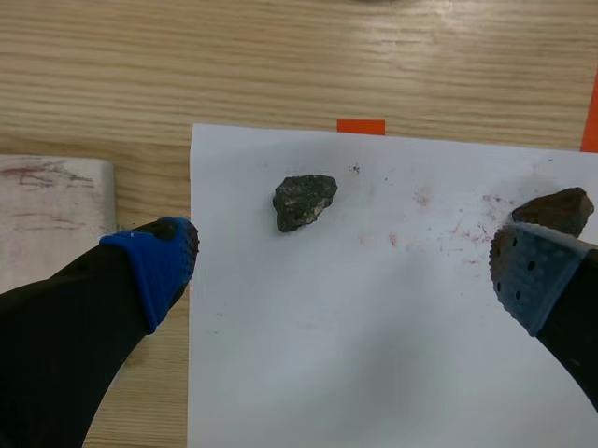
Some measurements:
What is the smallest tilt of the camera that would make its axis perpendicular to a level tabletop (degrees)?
10
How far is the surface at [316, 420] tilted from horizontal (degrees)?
1
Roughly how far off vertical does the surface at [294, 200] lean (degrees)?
83
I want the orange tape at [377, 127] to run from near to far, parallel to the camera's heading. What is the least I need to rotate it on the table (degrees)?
90
